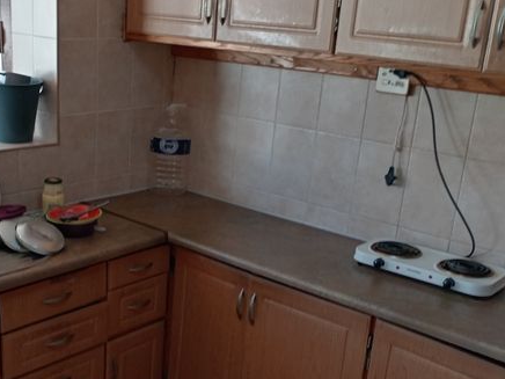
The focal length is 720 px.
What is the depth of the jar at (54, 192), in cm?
304.0
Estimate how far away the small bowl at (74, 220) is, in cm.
280.3
